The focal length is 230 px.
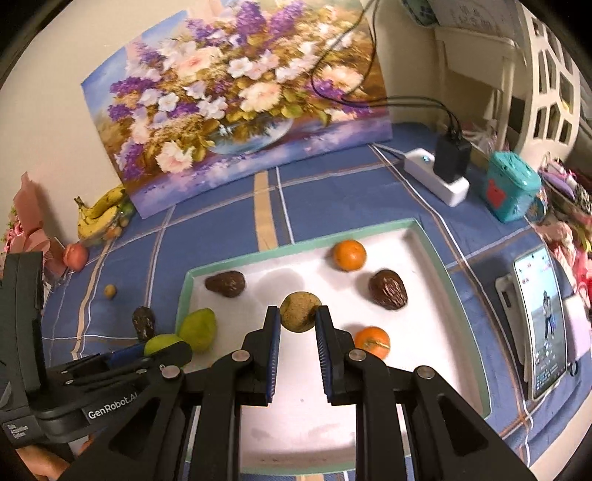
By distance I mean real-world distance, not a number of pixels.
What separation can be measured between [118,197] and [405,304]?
588mm

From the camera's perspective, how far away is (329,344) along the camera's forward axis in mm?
81

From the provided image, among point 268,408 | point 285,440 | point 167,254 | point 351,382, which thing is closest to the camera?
point 351,382

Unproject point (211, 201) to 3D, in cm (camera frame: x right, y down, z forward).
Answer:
(-15.9, -10.0, 40.2)

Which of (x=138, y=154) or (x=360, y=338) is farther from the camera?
(x=138, y=154)

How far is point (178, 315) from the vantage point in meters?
0.234

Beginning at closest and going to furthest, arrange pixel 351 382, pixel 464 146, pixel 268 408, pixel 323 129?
pixel 351 382 < pixel 268 408 < pixel 464 146 < pixel 323 129

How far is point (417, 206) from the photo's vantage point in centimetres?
28.5

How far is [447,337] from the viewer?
177 mm

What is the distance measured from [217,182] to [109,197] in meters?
0.287

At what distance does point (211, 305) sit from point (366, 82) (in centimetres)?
46.0

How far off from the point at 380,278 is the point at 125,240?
523mm

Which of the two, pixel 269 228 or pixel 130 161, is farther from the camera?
pixel 130 161

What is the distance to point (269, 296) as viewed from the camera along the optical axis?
0.255 metres

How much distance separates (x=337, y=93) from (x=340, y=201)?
222mm

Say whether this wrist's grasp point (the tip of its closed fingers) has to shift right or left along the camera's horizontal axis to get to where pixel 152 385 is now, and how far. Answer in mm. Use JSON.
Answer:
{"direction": "left", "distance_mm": 48}

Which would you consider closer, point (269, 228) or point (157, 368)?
point (157, 368)

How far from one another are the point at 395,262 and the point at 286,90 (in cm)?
34.1

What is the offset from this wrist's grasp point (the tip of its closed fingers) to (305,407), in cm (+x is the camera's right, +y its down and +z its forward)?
(0.9, 10.5, 4.5)

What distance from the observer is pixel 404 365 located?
17.5cm

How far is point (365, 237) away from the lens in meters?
0.254

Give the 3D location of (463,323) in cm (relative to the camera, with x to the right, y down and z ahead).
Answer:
(15.8, 6.5, 16.3)

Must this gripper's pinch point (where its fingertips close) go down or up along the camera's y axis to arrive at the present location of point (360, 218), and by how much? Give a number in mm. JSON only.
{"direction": "up", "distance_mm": 84}

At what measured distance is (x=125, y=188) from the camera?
0.392m

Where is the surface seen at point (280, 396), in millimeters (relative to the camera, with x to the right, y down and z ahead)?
(-14, 135, 186)

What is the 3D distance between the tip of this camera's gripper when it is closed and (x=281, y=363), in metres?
0.106

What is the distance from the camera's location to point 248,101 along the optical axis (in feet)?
1.095
